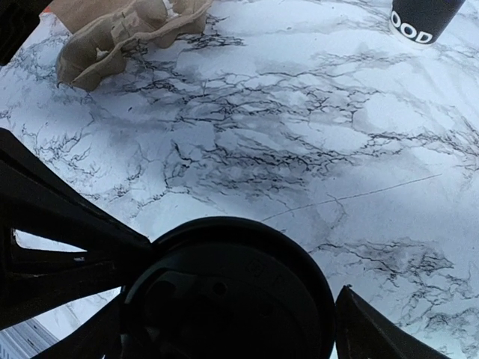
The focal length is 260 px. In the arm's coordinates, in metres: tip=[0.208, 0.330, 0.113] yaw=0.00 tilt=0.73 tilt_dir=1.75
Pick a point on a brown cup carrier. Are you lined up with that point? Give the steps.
Brown cup carrier: at (90, 57)
Spot straight below the gripper: (236, 308)
Offset right in the picture ≈ -0.209 m
Offset up in the picture ≈ 0.258 m
Picture right, in the arm's axes = (cos(yaw), sin(yaw)) = (cos(0.00), sin(0.00)) = (1.000, 0.000)
Picture up, in the arm's axes = (-sin(yaw), cos(yaw)) = (0.000, 1.000)
Move = offset right · picture right + offset up · picture up = -0.209 · (1.000, 0.000) + 0.258 · (0.000, 1.000) = (-0.209, 0.258) m
Goal = tip + move = (0.208, 0.330) + (-0.209, 0.258) = (-0.001, 0.588) m
Length of the move = √((-0.209)² + 0.258²) = 0.332 m
Lined up (within 0.02 m)? 0.332 ≥ 0.02, so no
